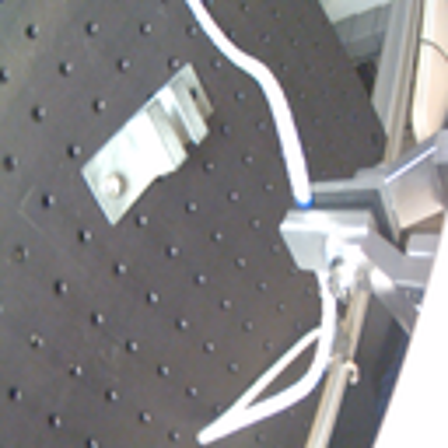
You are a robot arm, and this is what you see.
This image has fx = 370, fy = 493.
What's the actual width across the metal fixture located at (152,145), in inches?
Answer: 1.5 inches
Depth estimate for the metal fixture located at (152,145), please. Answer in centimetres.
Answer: 19.6 centimetres
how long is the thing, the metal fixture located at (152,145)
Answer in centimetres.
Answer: 8.9 centimetres
